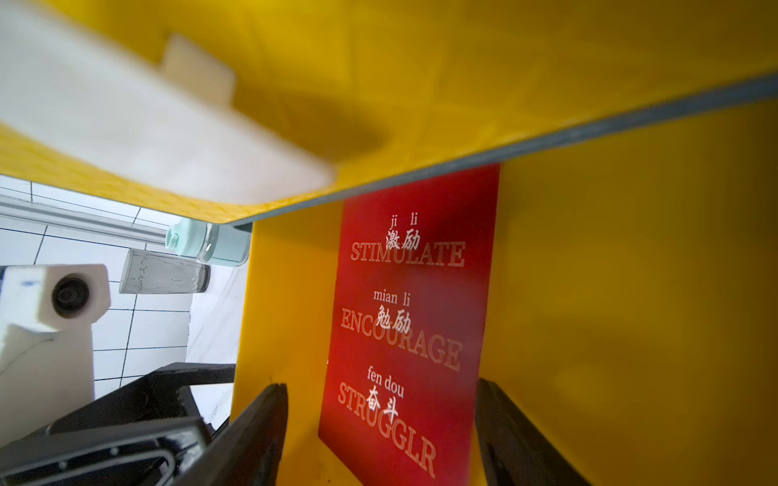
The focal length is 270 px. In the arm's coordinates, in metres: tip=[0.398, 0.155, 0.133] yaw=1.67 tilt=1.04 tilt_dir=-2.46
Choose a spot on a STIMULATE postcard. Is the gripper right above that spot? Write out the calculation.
STIMULATE postcard: at (412, 316)
Going straight down, the gripper lands at: (431, 389)
Gap right in the image ≈ -0.006 m
Gap up in the image ≈ 0.029 m
Image right, in the arm's axes = (cos(yaw), sin(yaw)) = (cos(1.67), sin(1.67)) = (-0.099, 0.995)
Image up, in the arm's axes = (-sin(yaw), cos(yaw)) = (-0.995, -0.099)
Move = gap right × image right + gap up × image up = -0.006 × (-0.099, 0.995) + 0.029 × (-0.995, -0.099) = (-0.028, -0.009) m
Target = tip + move = (0.398, 0.155) + (-0.028, -0.009) = (0.370, 0.146) m
Distance to move = √((-0.028)² + (-0.009)²) = 0.029 m
Lined up (within 0.02 m)? 0.029 ≥ 0.02, so no
